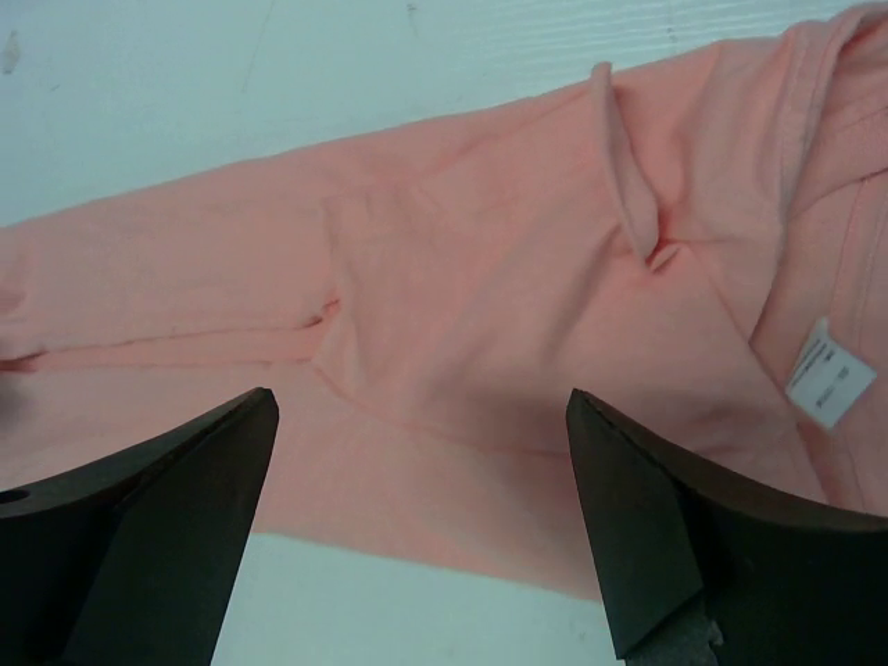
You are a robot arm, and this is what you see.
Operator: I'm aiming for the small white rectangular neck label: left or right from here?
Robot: right
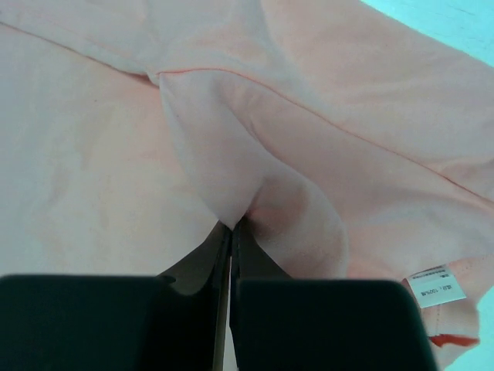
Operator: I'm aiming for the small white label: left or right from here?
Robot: right
